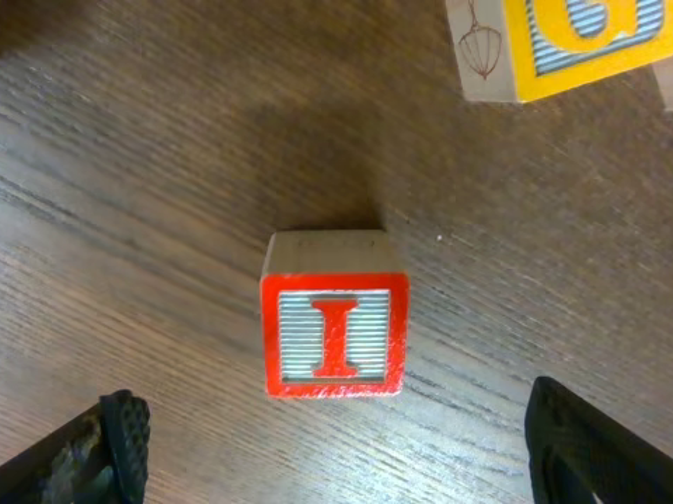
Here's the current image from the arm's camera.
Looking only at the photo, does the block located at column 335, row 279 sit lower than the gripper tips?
No.
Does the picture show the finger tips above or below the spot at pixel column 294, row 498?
Above.
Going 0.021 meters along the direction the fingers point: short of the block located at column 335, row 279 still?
No.
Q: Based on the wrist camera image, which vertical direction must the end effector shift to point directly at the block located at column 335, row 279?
Up.
